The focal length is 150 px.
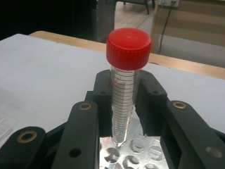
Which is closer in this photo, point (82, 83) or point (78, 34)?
point (82, 83)

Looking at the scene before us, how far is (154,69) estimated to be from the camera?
44.1cm

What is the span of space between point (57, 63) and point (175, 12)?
1322 mm

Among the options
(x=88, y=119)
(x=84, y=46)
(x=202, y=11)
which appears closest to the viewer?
(x=88, y=119)

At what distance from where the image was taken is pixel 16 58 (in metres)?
0.475

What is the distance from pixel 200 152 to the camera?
4.6cm

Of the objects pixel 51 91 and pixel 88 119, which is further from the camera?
pixel 51 91

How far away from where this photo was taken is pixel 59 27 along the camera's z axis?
1.494m

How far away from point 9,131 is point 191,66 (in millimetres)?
505

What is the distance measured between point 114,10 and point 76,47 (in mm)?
1741

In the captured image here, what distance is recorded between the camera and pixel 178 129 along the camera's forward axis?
6.0cm

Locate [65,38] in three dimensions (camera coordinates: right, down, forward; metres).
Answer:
(-0.192, -0.186, 0.626)

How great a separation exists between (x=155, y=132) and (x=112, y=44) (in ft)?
0.169

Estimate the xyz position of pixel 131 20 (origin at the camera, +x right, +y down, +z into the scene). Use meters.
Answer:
(0.364, -1.243, 2.980)

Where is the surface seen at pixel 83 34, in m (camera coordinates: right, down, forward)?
(-0.301, -0.520, 1.578)

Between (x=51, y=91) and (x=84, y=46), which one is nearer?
(x=51, y=91)

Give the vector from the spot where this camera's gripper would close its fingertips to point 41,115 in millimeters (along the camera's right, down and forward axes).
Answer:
(-153, 57, 196)

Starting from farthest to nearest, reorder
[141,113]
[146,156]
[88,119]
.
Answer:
[146,156] > [141,113] > [88,119]

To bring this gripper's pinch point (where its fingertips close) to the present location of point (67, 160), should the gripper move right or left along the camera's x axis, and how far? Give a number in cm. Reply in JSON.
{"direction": "left", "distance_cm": 2.2}

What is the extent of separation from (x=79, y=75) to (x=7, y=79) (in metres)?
0.187

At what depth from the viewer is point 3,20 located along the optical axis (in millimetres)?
1085

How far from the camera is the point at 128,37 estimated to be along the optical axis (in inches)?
2.53

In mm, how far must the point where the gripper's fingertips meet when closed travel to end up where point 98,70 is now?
327

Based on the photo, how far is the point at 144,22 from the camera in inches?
114.14

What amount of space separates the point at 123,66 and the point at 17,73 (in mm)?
438

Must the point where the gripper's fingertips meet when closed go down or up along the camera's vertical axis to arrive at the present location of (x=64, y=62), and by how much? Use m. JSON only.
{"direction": "up", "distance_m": 0.074}

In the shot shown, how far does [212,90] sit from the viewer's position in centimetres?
37.6
